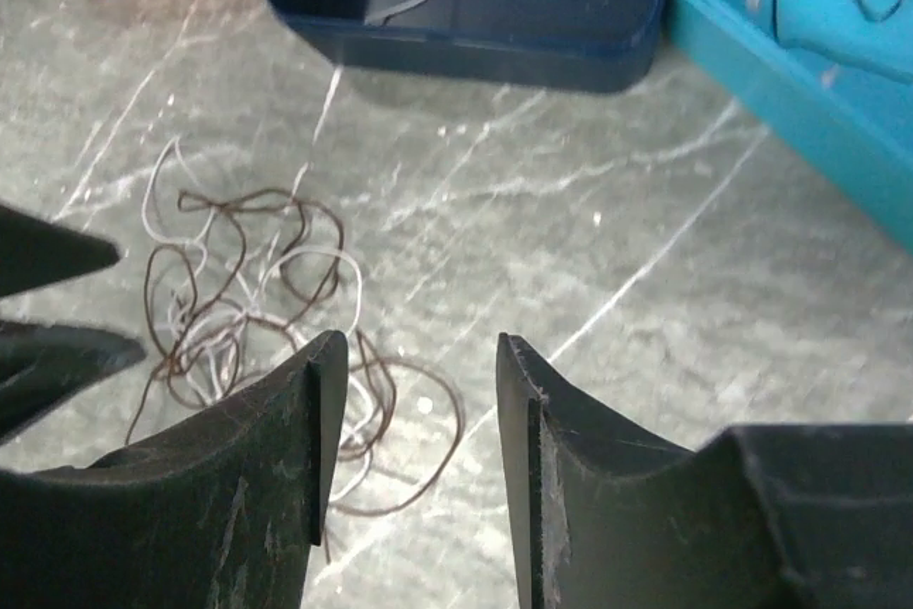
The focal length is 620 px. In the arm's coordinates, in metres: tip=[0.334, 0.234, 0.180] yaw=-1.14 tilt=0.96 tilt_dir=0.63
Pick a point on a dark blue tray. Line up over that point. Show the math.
Dark blue tray: at (540, 16)
Where the gripper would land: (522, 327)
Gap right in the image ≈ 0.011 m
Gap up in the image ≈ 0.159 m
Image right, in the arm's axes = (cos(yaw), sin(yaw)) = (cos(-1.14), sin(-1.14)) = (0.418, -0.909)
Image up, in the arm's axes = (-sin(yaw), cos(yaw)) = (0.909, 0.418)
Move = gap right · image right + gap up · image up = 0.011 · (0.418, -0.909) + 0.159 · (0.909, 0.418) = (0.149, 0.056) m
Goal = tip + move = (0.334, 0.234) + (0.149, 0.056) = (0.483, 0.290) m
Length of the move = √(0.149² + 0.056²) = 0.159 m
Lined up before moving (within 0.02 m)? 0.159 ≥ 0.02, so no
